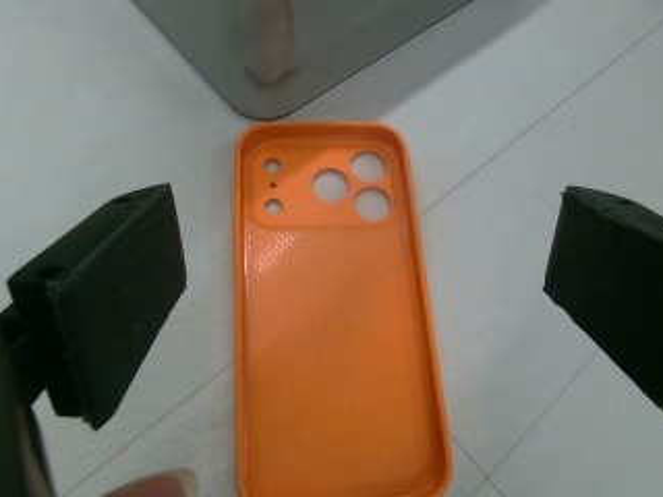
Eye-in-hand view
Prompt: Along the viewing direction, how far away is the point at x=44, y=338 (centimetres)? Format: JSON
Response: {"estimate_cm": 6.6}

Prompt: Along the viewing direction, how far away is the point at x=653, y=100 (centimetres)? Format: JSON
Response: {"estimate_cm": 24.2}

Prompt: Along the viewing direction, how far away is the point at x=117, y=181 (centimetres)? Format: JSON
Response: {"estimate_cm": 19.3}

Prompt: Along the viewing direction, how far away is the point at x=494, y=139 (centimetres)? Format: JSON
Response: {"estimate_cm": 22.0}

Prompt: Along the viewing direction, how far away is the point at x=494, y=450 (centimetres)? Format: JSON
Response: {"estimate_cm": 16.7}

